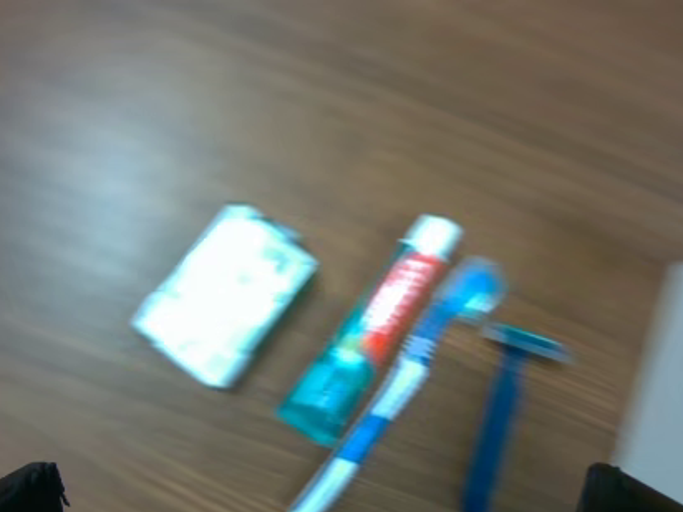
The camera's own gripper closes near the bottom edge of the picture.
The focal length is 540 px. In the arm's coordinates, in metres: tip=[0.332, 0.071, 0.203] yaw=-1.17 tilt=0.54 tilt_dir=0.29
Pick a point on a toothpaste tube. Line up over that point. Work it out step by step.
Toothpaste tube: at (317, 406)
Spot straight below the gripper: (297, 389)
Gap right in the image ~ 0.011 m
Gap up in the image ~ -0.010 m
Image right, in the arm's axes = (cos(yaw), sin(yaw)) = (cos(-1.17), sin(-1.17)) = (0.390, -0.921)
Image up, in the arm's axes = (-sin(yaw), cos(yaw)) = (0.921, 0.390)
Move = gap right * image right + gap up * image up = 0.011 * (0.390, -0.921) + (-0.010) * (0.921, 0.390) = (-0.005, -0.014) m
Goal = tip + move = (0.332, 0.071) + (-0.005, -0.014) = (0.327, 0.057) m
Length of the move = sqrt((-0.005)**2 + (-0.014)**2) = 0.015 m
Already lined up (within 0.02 m)? 0.015 < 0.02, so yes
